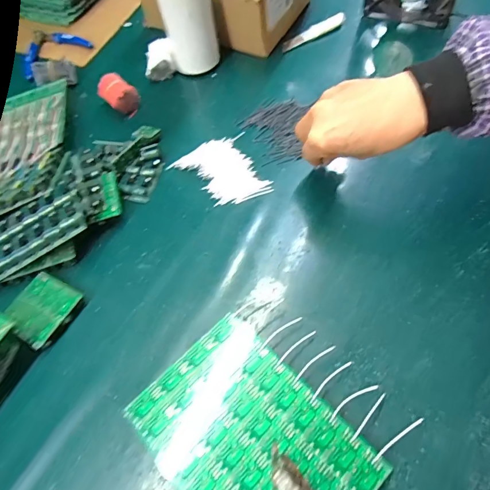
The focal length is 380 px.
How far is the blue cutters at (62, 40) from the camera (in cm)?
58.4
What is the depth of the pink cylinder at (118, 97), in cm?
50.5
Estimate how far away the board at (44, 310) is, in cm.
36.0
